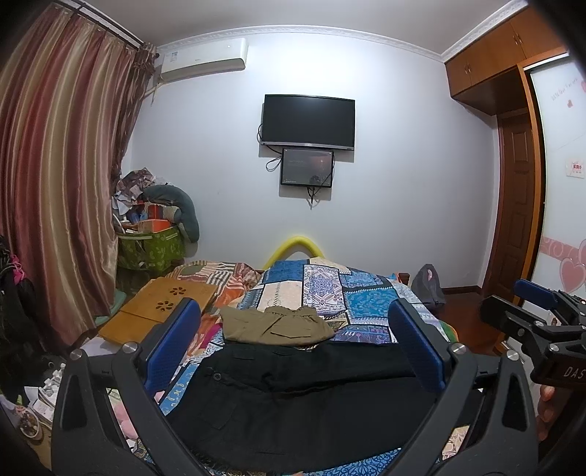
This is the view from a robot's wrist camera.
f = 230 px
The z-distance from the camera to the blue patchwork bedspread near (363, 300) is 0.827 m.
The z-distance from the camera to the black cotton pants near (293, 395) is 0.344 m.
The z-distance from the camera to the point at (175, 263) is 1.655 m.
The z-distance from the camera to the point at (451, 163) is 1.662 m.
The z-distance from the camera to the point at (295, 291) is 0.899 m.
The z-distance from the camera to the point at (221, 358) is 0.420 m.
